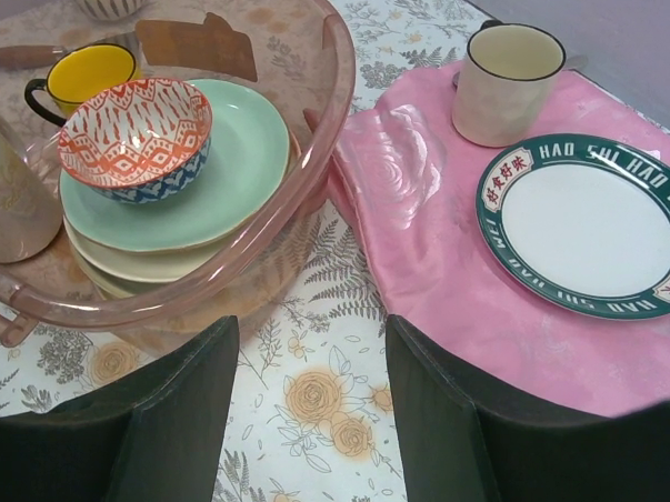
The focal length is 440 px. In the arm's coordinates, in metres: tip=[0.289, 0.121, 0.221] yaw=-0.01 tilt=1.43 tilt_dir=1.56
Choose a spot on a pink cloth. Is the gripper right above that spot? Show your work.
Pink cloth: pixel (405, 188)
Where the gripper would land: (326, 441)
Error right in the picture ≈ 0.080 m
Error up in the picture ≈ 0.230 m
Picture right, in the arm's axes = (cos(yaw), sin(yaw)) = (cos(-0.01), sin(-0.01)) = (1.000, -0.010)
Picture up, in the arm's axes = (-sin(yaw), cos(yaw)) = (0.010, 1.000)
Move = error right * picture right + error up * picture up = 0.080 * (1.000, -0.010) + 0.230 * (0.010, 1.000) = (0.082, 0.229) m
New position = tip + move = (0.289, 0.121) + (0.082, 0.229) = (0.371, 0.350) m
Length of the move = sqrt(0.082^2 + 0.229^2) = 0.243 m
Lined up (within 0.02 m)? 0.243 >= 0.02, so no
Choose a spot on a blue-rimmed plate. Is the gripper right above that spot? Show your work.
Blue-rimmed plate: pixel (572, 207)
Where the gripper would land: (326, 441)
Error right in the picture ≈ 0.233 m
Error up in the picture ≈ 0.201 m
Picture right, in the arm's axes = (cos(yaw), sin(yaw)) = (cos(-0.01), sin(-0.01)) = (1.000, -0.010)
Picture up, in the arm's axes = (-sin(yaw), cos(yaw)) = (0.010, 1.000)
Move = error right * picture right + error up * picture up = 0.233 * (1.000, -0.010) + 0.201 * (0.010, 1.000) = (0.235, 0.199) m
New position = tip + move = (0.289, 0.121) + (0.235, 0.199) = (0.524, 0.320) m
Length of the move = sqrt(0.235^2 + 0.199^2) = 0.308 m
Lined up (within 0.02 m)? 0.308 >= 0.02, so no
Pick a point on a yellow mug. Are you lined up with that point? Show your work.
Yellow mug: pixel (96, 68)
Where the gripper would land: (326, 441)
Error right in the picture ≈ -0.226 m
Error up in the picture ≈ 0.343 m
Picture right, in the arm's axes = (cos(yaw), sin(yaw)) = (cos(-0.01), sin(-0.01)) = (1.000, -0.010)
Picture up, in the arm's axes = (-sin(yaw), cos(yaw)) = (0.010, 1.000)
Move = error right * picture right + error up * picture up = -0.226 * (1.000, -0.010) + 0.343 * (0.010, 1.000) = (-0.223, 0.345) m
New position = tip + move = (0.289, 0.121) + (-0.223, 0.345) = (0.066, 0.466) m
Length of the move = sqrt((-0.223)^2 + 0.345^2) = 0.411 m
Lined up (within 0.02 m)? 0.411 >= 0.02, so no
